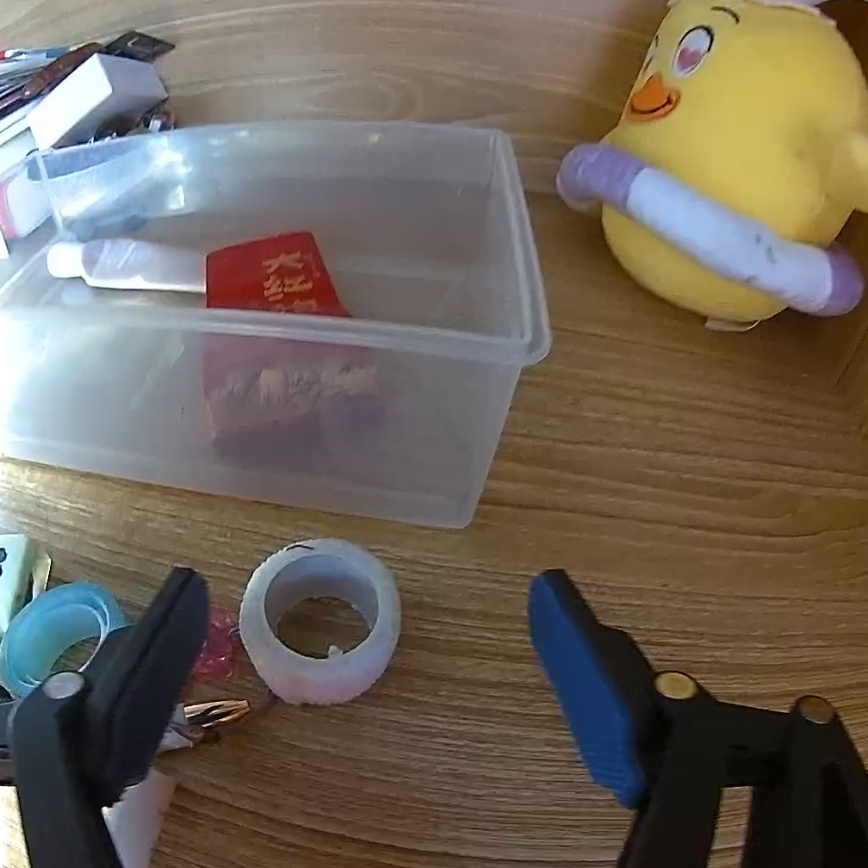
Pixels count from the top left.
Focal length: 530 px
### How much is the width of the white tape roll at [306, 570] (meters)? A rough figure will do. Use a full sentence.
The breadth of the white tape roll at [306, 570] is about 0.04 meters.

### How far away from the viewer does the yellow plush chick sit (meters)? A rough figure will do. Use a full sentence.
From the viewpoint of this photo, the yellow plush chick is 0.13 meters away.

